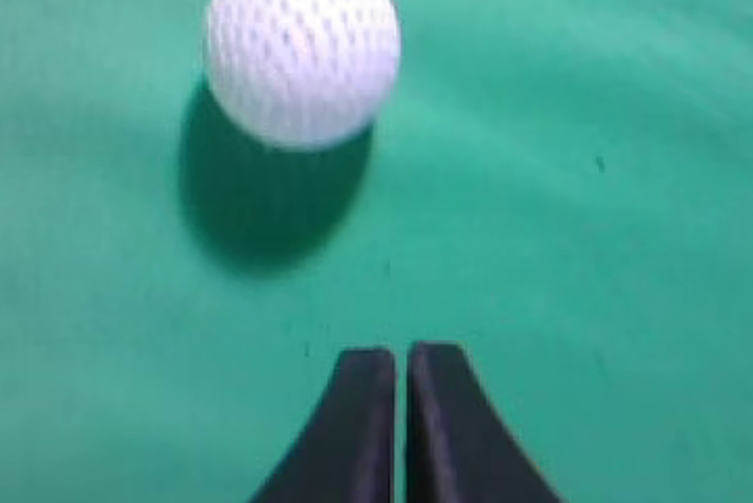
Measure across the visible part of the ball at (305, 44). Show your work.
Actual size ≈ 3.7 cm
Opposite edges: (205, 44), (399, 44)
Size in pixels = 399 − 205 = 194 px
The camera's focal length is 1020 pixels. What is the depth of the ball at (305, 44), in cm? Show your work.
Distance = focal length × actual size / size in pixels = 1020 × 3.7 / 194 = 19.5 cm
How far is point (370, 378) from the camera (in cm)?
10.6
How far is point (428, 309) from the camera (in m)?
0.22
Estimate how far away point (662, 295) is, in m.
0.23
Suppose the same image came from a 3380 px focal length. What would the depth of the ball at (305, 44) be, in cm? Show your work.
Distance = focal length × actual size / size in pixels = 3380 × 3.7 / 194 = 64.5 cm
